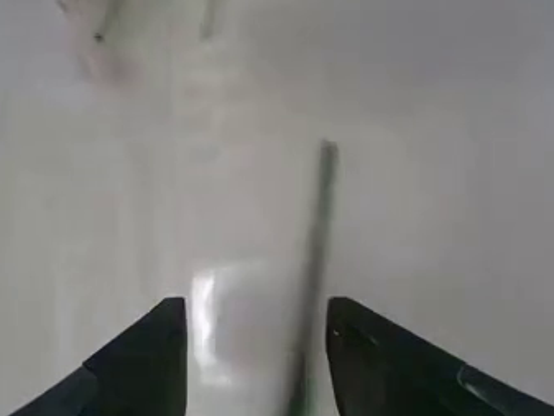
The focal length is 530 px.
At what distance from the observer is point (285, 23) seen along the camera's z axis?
9.80 inches

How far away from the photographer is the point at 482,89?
0.239 metres

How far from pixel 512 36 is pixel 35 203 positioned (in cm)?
22.7

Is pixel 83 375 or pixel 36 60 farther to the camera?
pixel 36 60

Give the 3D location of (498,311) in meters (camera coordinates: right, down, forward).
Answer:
(0.089, 0.043, 0.228)

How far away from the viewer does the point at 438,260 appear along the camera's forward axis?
0.232m

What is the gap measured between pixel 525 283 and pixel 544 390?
0.043m

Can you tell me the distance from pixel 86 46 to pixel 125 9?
0.027m

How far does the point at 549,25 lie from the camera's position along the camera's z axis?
240mm

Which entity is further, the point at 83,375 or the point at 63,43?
the point at 63,43

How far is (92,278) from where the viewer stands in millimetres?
241

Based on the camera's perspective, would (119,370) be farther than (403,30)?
No

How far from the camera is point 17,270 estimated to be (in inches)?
9.62

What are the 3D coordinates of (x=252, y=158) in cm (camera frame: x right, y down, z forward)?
(-1.2, -2.2, 24.3)

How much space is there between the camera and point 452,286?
230 mm

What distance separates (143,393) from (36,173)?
21.4 cm

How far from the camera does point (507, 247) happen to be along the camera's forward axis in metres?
0.231
